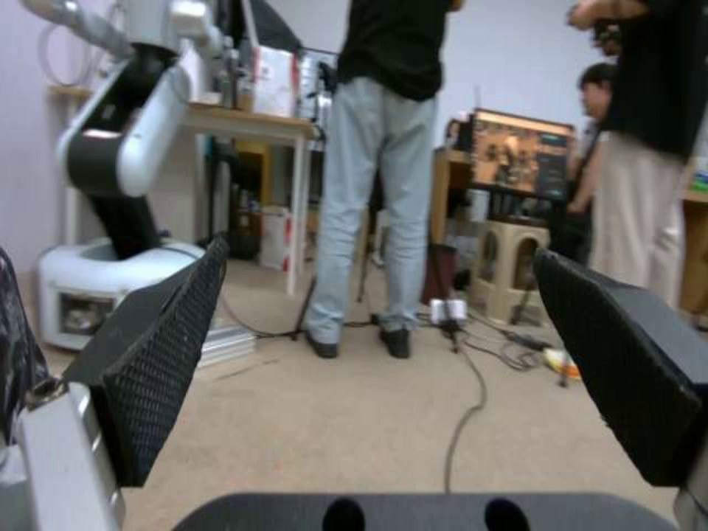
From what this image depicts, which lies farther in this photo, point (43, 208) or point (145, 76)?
point (43, 208)

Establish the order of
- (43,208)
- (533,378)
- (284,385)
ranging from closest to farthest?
(284,385) < (533,378) < (43,208)

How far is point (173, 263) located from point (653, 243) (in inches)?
62.87

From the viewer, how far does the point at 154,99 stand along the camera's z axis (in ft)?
3.493

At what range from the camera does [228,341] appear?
1128 millimetres

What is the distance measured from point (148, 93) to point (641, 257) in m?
1.657

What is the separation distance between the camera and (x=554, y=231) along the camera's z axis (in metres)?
1.767

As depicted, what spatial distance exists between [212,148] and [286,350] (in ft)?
4.860

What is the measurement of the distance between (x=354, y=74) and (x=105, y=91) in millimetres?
752

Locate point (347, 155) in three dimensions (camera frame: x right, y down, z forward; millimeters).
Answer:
(-25, -269, 1150)

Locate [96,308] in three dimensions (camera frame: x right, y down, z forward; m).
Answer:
(-0.725, 0.086, 0.999)

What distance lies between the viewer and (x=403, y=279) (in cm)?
124.1

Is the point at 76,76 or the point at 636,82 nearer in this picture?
the point at 636,82

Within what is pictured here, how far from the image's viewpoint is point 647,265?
1155 mm

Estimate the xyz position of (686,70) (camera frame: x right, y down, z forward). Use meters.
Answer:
(0.949, -0.424, 1.021)

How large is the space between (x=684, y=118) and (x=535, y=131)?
2.402ft

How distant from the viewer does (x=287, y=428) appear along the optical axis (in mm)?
856

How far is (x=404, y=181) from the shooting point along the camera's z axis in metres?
1.204

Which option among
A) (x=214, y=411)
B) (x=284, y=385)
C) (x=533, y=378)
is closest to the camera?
(x=214, y=411)

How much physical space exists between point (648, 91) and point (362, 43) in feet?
2.846

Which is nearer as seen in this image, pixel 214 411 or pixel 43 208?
pixel 214 411

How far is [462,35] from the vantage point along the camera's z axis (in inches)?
143.85

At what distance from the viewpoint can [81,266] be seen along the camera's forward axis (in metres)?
1.003
